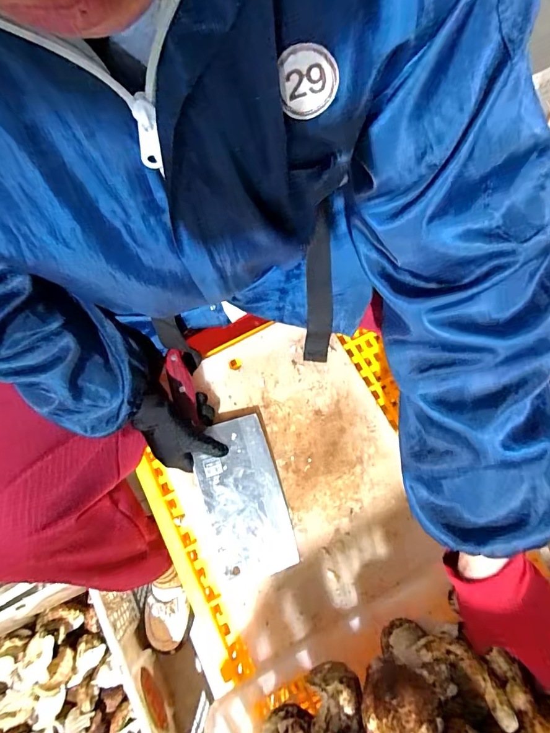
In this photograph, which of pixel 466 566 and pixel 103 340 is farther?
pixel 103 340

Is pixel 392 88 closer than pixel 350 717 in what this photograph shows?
Yes

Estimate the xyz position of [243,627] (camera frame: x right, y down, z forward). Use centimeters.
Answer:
(-3.7, 30.7, 44.7)

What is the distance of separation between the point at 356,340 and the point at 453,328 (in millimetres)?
299

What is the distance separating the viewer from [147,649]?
2.300 feet

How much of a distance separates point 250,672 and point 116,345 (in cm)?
40.0

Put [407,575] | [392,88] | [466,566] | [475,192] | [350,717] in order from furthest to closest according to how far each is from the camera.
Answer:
[407,575] > [350,717] > [466,566] > [475,192] > [392,88]

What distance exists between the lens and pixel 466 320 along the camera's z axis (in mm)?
255

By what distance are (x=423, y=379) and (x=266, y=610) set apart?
1.123 feet

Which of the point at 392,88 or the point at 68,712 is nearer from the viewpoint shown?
the point at 392,88

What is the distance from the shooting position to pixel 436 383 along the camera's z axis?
0.960 feet

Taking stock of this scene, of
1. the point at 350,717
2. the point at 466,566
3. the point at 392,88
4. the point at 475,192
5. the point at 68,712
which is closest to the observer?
the point at 392,88

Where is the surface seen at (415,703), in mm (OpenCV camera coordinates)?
(116, 278, 314)

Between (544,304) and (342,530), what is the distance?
1.129 ft

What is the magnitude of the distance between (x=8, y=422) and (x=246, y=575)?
310mm

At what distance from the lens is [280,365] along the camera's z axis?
0.530 metres

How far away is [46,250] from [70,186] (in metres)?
0.044

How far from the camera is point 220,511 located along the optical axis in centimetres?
46.2

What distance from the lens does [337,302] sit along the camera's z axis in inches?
18.23

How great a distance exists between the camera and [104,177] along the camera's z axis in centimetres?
20.0

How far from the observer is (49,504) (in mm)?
390

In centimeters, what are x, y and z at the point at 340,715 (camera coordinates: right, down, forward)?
(6.3, 33.5, 36.5)

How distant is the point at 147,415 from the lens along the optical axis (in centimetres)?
42.9
